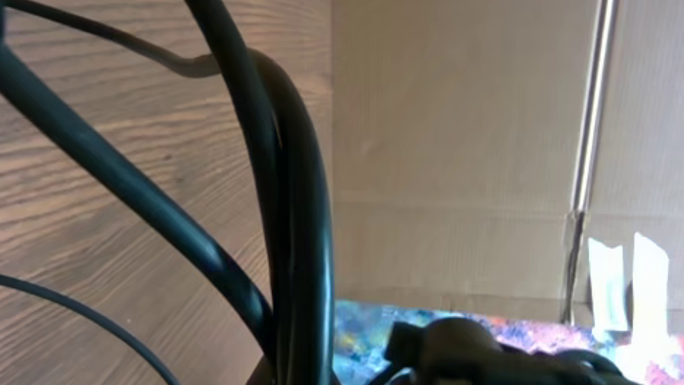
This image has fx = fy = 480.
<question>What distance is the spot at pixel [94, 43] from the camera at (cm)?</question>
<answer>28.4</answer>
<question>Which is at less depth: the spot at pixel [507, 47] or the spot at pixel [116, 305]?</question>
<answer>spot at pixel [116, 305]</answer>
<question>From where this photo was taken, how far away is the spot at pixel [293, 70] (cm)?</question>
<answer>66.5</answer>
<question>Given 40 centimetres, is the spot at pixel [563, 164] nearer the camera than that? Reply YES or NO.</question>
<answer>NO</answer>
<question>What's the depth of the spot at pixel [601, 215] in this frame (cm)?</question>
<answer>85.3</answer>
